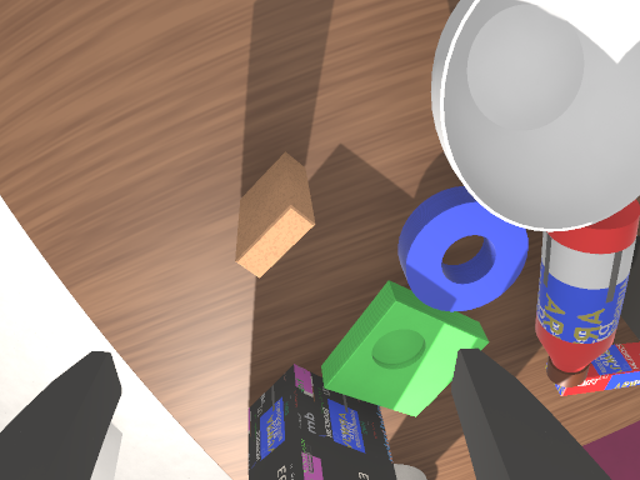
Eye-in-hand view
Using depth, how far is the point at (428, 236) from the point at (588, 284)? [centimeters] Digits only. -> 9.1
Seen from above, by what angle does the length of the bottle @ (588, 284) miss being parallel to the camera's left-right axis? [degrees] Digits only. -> 79
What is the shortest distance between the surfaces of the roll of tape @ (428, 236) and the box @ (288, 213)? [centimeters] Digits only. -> 6.4
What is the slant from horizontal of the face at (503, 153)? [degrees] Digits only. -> 44
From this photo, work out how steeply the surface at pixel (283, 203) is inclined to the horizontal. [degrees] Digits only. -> 89
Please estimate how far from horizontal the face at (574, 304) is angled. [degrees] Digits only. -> 41
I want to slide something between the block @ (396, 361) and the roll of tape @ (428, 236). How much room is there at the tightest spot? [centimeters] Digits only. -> 0.5
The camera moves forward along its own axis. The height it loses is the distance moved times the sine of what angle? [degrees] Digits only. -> 58
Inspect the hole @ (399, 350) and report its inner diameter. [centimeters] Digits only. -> 3.3
